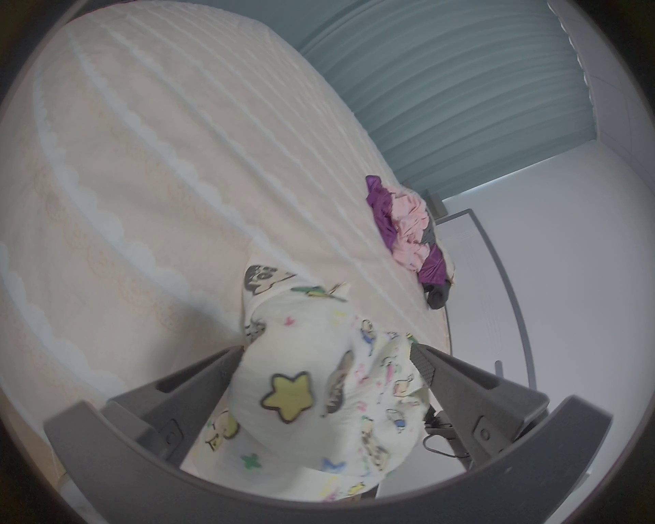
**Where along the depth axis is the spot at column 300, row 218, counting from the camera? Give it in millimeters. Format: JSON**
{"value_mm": 212}

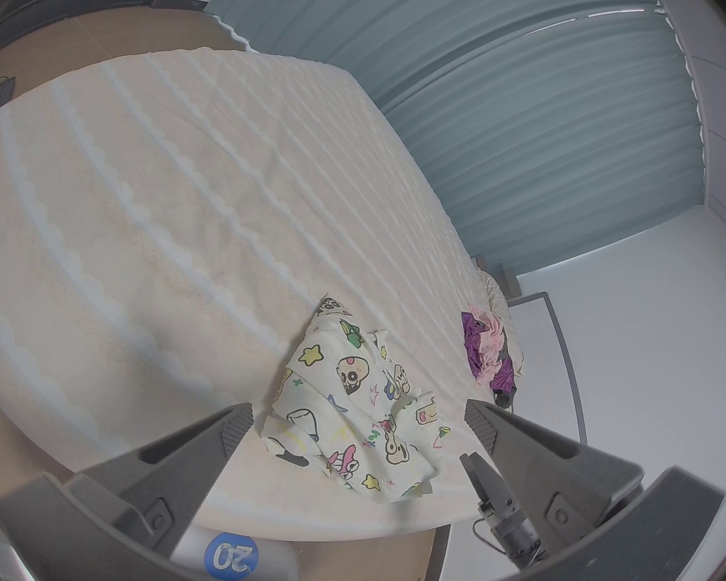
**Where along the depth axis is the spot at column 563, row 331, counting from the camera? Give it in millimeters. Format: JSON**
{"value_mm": 1288}

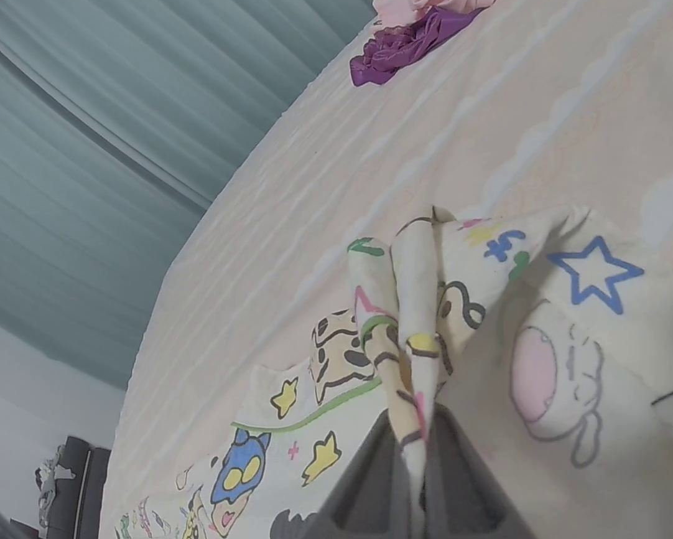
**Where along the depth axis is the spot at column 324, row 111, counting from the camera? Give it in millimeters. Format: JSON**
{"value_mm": 562}

